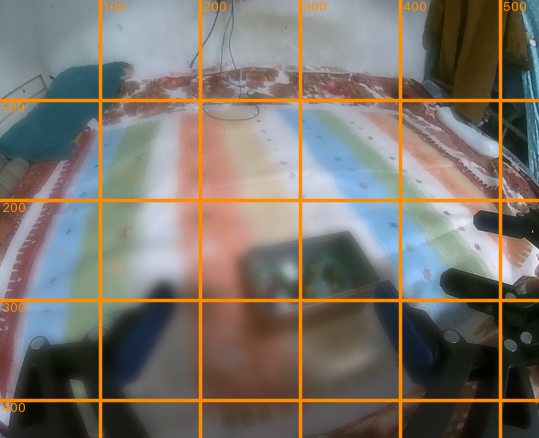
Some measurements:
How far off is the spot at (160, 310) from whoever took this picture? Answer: 9.5 cm
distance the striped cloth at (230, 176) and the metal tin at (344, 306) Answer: 33.7 cm
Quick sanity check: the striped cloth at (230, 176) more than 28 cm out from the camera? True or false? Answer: true
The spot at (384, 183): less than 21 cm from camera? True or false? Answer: false
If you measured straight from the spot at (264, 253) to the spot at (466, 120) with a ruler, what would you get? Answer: 120.2 cm
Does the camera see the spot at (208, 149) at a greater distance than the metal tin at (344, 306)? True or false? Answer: true
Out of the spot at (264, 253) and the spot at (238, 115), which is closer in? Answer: the spot at (264, 253)
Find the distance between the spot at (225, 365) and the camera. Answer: 23.3 cm
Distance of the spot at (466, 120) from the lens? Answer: 82.9 cm
